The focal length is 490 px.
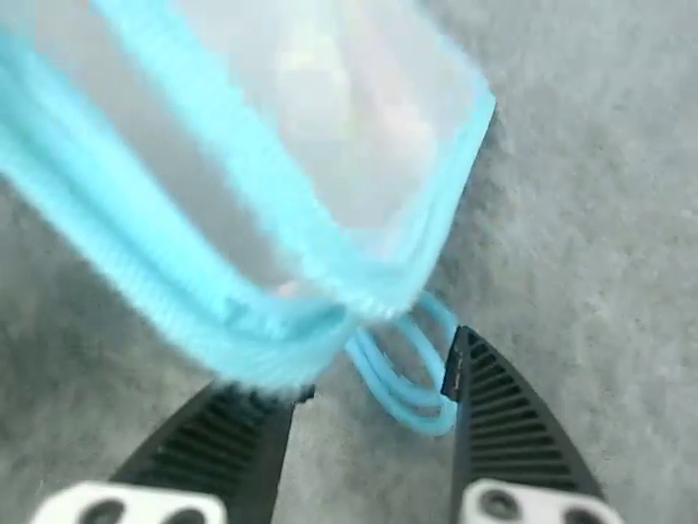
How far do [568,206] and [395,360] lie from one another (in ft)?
0.381

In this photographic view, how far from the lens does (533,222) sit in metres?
0.230

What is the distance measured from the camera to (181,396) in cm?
17.7

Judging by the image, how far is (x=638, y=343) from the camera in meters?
0.220

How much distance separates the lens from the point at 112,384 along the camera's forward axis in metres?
0.174

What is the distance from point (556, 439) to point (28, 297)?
178mm

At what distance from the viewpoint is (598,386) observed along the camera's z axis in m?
0.210

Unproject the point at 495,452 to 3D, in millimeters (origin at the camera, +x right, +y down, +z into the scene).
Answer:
(25, 34, 89)

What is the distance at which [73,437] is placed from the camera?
16.7 cm

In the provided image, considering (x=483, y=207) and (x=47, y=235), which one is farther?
(x=483, y=207)

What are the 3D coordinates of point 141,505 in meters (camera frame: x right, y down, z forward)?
(-0.031, 0.035, 0.070)

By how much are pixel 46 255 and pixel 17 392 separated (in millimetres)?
49

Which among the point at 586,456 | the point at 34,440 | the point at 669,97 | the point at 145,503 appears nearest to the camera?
the point at 145,503

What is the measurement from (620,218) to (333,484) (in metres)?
0.181

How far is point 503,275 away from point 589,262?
1.77 inches

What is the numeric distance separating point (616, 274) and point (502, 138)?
8.4 centimetres

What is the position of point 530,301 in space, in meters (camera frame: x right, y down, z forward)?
(0.075, 0.017, 0.216)

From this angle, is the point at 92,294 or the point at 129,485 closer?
the point at 129,485

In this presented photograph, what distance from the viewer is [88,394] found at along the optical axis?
17.1 centimetres

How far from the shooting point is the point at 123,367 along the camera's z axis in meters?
0.176

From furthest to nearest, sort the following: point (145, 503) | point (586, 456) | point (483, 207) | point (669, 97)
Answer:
point (669, 97), point (483, 207), point (586, 456), point (145, 503)

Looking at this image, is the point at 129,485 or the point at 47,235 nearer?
the point at 129,485

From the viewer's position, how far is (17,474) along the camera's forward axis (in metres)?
0.160
